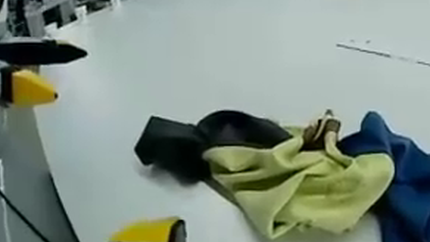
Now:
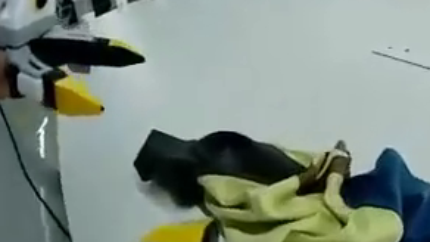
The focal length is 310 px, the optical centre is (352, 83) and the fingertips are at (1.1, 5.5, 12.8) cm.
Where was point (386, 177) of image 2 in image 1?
[373, 133]
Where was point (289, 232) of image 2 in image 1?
[303, 177]
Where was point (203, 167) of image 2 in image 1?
[207, 142]
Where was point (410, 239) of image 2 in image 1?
[399, 181]
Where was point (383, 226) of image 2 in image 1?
[379, 165]
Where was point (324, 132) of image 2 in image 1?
[306, 110]
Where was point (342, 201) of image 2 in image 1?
[341, 152]
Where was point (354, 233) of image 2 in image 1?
[357, 169]
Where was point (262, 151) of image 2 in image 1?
[260, 125]
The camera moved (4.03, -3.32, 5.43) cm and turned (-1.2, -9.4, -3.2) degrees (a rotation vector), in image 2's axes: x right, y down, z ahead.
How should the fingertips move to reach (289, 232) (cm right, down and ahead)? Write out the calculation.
In image 1: (303, 177)
Lens distortion: too large to triangulate
Depth ≈ 19.9 cm
Right of the camera ≈ -4.4 cm
Down from the camera ≈ 10.5 cm
From the fingertips = (right, down, depth) − fingertips = (-4.4, 10.5, 19.9) − (1.1, 5.5, 12.8) = (-5.5, 5.0, 7.1) cm
Between the fingers? no
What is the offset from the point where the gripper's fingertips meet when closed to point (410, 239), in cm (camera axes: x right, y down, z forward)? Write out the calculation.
In image 1: (399, 181)
Lens distortion: too large to triangulate
Depth ≈ 22.2 cm
Right of the camera ≈ 4.6 cm
Down from the camera ≈ 12.4 cm
From the fingertips = (right, down, depth) − fingertips = (4.6, 12.4, 22.2) − (1.1, 5.5, 12.8) = (3.5, 6.9, 9.4) cm
Between the fingers? no
